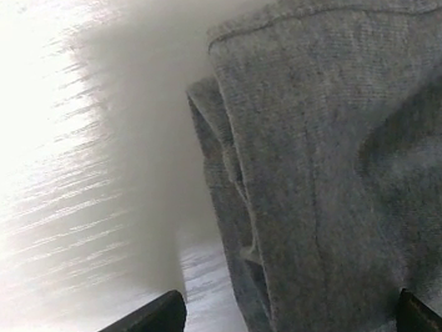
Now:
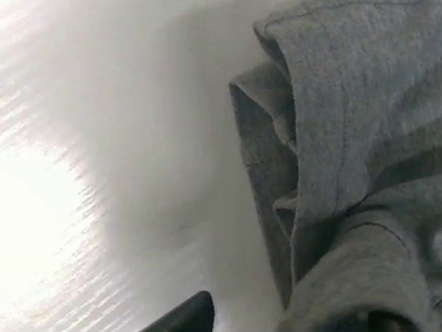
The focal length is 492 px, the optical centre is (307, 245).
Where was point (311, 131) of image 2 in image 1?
moved
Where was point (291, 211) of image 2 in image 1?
moved
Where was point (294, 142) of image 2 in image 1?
moved
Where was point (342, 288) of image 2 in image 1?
moved
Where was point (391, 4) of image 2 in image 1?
moved
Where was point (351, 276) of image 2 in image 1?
moved
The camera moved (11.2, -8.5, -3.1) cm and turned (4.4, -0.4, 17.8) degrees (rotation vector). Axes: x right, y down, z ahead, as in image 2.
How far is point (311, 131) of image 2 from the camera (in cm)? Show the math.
Match in image 1: it moved, so can't triangulate
Depth by eye ~ 14.3 cm
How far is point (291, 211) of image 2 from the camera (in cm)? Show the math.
Match in image 1: it moved, so can't triangulate
Depth by eye ~ 16.0 cm
